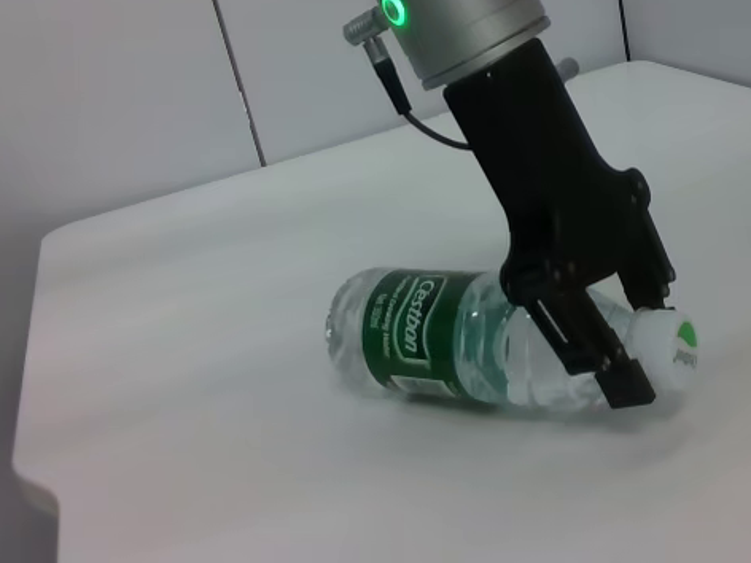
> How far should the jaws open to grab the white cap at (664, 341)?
2.7 cm
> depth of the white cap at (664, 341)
39.3 cm
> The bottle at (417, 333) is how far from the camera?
42.8 cm
